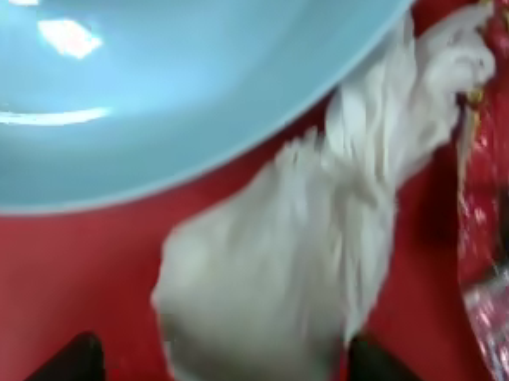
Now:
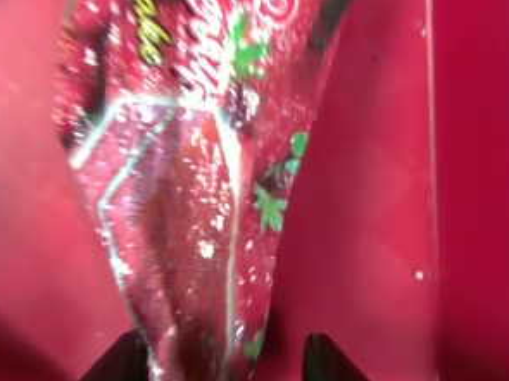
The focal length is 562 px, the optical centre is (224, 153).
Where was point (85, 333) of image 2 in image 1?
out of view
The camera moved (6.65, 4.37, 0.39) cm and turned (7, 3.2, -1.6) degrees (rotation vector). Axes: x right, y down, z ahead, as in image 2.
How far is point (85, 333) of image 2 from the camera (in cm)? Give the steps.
In image 1: out of view, so can't triangulate
Estimated depth: about 11.7 cm
